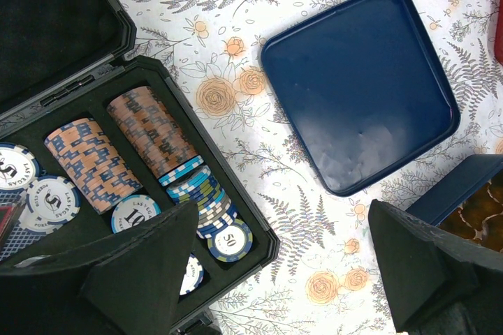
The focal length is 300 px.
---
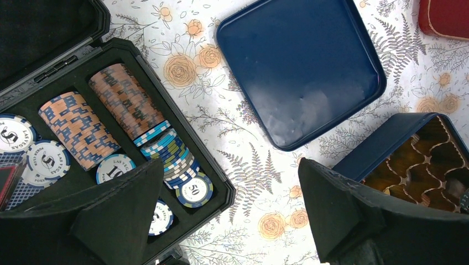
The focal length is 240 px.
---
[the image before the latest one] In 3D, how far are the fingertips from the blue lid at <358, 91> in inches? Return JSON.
{"value_in": 9.0}
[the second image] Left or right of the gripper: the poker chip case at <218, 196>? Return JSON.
{"value": "left"}
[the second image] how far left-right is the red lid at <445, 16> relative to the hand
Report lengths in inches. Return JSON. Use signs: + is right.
{"right_in": 12.2}
